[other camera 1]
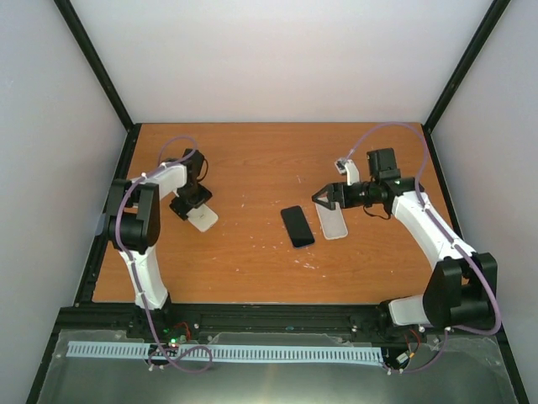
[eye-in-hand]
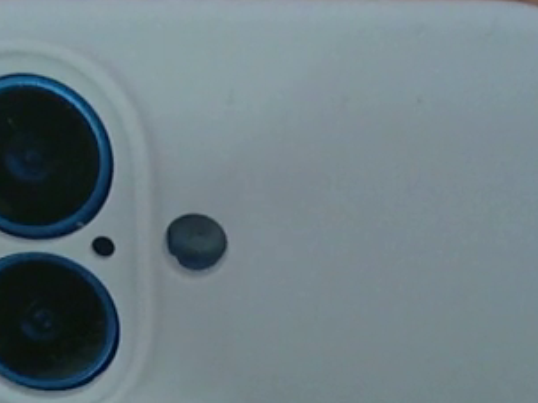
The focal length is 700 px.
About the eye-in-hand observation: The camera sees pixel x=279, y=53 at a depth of six centimetres.
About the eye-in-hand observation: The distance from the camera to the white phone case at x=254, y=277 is seven centimetres.
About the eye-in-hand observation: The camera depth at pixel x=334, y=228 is seven centimetres.
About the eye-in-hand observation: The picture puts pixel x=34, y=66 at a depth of six centimetres.
